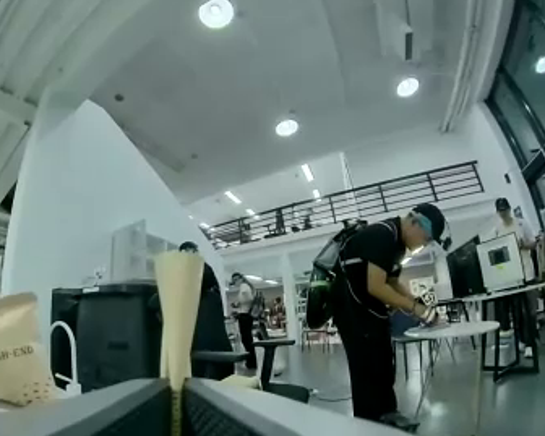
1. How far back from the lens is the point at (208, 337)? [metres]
1.18 meters
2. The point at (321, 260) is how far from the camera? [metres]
1.56 meters
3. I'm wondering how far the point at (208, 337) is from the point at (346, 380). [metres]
2.12 meters
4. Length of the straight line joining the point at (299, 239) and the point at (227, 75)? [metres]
3.75 meters
